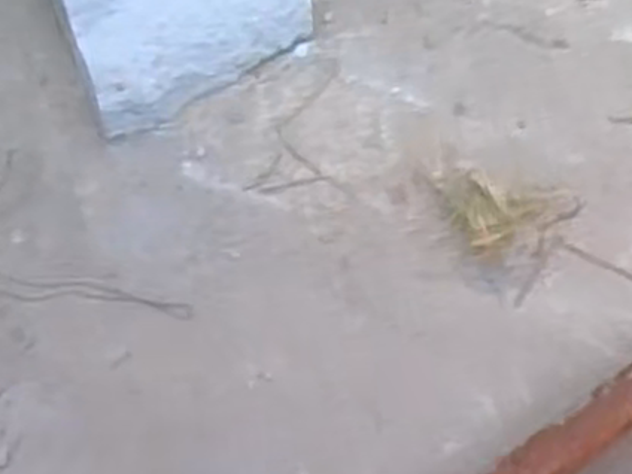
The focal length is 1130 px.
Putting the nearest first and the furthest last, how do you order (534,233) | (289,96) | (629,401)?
(629,401) < (534,233) < (289,96)

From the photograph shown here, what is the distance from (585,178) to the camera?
859 millimetres

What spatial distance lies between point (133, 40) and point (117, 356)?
0.256 meters

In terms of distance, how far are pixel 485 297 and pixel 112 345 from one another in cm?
25.6

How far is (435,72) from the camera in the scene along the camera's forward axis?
925 millimetres

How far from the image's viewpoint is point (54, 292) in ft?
2.554

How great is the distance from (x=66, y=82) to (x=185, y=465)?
36.8cm

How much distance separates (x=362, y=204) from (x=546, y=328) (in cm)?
16.2

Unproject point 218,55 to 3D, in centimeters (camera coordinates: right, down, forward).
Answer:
(-7.7, -14.1, 88.2)

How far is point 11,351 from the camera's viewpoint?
0.749 metres

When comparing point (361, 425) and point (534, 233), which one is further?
point (534, 233)

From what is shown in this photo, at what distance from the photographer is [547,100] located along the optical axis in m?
0.910

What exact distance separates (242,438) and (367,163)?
257 mm

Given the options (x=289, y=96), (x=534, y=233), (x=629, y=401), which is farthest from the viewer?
(x=289, y=96)

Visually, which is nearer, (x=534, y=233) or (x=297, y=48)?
(x=534, y=233)

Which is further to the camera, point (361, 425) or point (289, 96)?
point (289, 96)

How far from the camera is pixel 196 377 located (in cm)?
73.1

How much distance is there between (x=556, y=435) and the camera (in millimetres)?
658

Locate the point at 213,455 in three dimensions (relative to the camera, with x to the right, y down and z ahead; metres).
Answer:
(-0.063, 0.135, 0.694)

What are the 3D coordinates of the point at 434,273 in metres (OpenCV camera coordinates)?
(0.082, 0.026, 0.799)

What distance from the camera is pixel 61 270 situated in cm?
79.1

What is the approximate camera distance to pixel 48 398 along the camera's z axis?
28.48 inches

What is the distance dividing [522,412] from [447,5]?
390 millimetres
